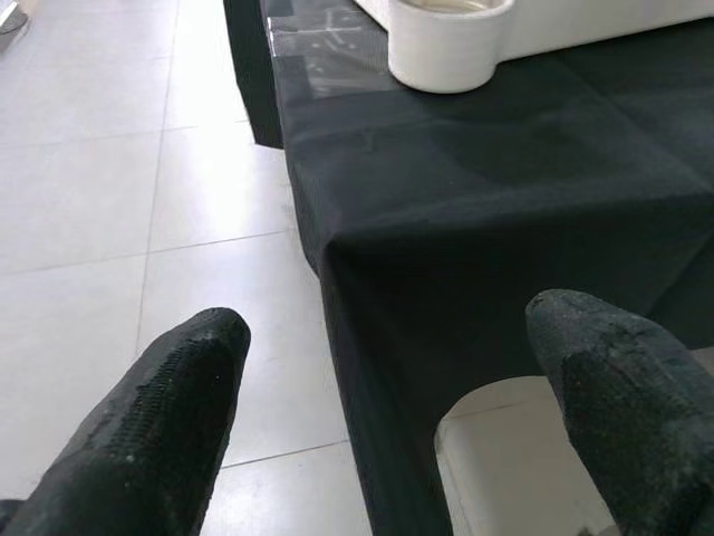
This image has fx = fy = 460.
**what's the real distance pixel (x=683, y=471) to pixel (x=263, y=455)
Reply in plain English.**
They're about 0.819 m apart.

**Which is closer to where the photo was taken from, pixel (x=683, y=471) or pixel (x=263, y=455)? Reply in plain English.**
Pretty sure it's pixel (x=683, y=471).

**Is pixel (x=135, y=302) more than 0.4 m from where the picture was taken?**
yes

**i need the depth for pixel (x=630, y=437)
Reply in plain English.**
0.065 m from the camera.

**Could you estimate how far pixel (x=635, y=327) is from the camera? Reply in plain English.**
Approximately 0.074 m.

